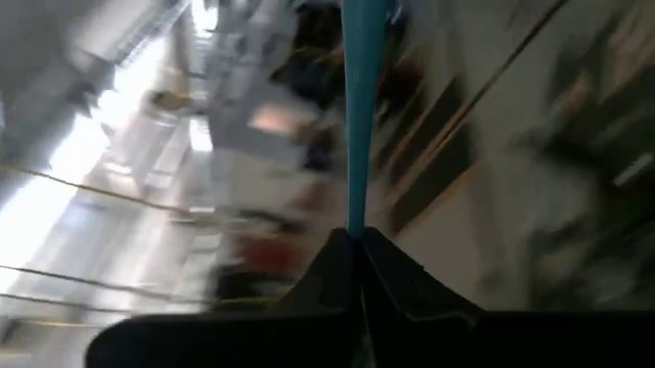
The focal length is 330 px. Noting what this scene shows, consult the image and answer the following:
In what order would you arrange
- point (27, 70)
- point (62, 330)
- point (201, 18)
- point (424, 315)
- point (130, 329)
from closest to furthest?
point (130, 329) → point (424, 315) → point (27, 70) → point (62, 330) → point (201, 18)

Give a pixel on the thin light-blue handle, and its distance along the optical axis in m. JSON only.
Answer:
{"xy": [355, 220], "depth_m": 0.097}

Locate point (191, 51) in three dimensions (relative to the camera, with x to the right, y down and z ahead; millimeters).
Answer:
(-1554, -1525, 3697)

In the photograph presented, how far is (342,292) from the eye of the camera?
0.065 m

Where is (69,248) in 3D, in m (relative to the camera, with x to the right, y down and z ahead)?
(-2.277, 0.538, 2.858)

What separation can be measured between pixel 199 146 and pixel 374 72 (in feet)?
13.153

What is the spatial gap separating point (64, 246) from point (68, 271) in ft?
0.702

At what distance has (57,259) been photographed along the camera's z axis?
2792 mm

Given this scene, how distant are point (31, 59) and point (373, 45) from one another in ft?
10.338

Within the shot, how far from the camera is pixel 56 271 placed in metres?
2.776

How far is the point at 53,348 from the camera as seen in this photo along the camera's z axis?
8.730ft

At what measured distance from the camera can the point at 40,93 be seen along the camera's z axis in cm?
238.1

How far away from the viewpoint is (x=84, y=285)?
114.12 inches

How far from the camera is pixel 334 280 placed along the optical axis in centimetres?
6.9

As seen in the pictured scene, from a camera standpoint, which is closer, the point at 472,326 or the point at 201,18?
the point at 472,326

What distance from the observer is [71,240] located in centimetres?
287.6

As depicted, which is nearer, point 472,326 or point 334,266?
point 472,326
